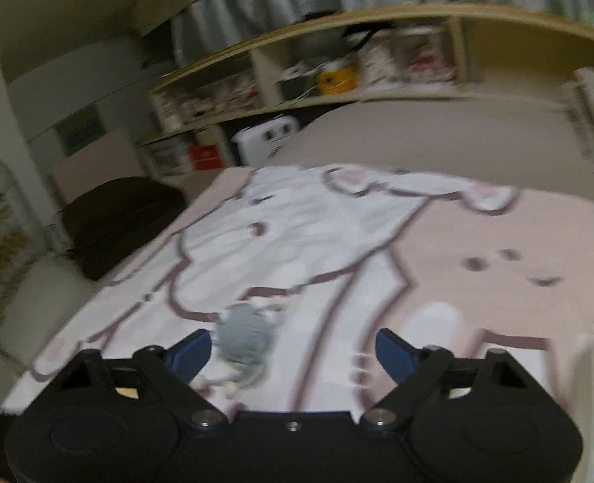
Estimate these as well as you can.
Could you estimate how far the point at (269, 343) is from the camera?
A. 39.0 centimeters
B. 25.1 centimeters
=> B. 25.1 centimeters
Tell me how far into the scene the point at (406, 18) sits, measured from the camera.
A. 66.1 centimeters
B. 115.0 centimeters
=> A. 66.1 centimeters
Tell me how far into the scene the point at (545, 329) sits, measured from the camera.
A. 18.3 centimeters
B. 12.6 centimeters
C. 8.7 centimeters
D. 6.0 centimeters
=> A. 18.3 centimeters
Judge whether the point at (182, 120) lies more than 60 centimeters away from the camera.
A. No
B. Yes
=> B. Yes
